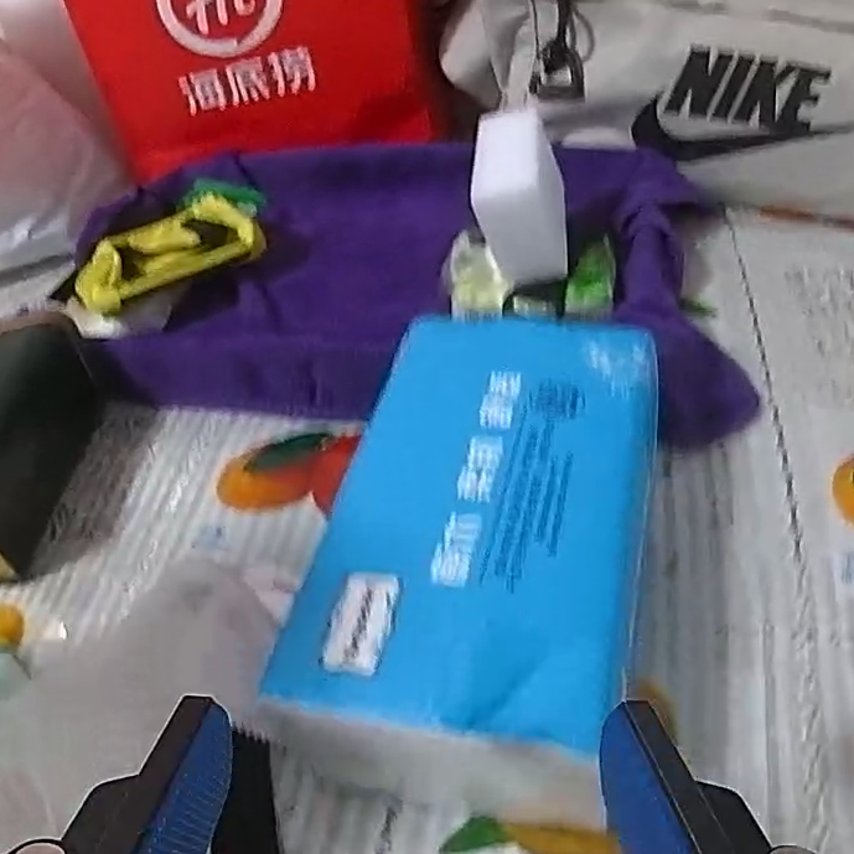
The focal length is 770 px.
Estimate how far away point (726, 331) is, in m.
0.322
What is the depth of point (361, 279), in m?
0.394
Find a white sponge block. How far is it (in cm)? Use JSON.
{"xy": [517, 196], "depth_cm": 28.8}
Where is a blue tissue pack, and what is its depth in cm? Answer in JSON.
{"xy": [474, 543], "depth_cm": 19.5}
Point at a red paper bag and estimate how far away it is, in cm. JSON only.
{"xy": [239, 9], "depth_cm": 39.1}
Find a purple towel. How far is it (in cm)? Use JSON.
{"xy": [350, 294], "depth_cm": 38.6}
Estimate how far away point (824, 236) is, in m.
0.369
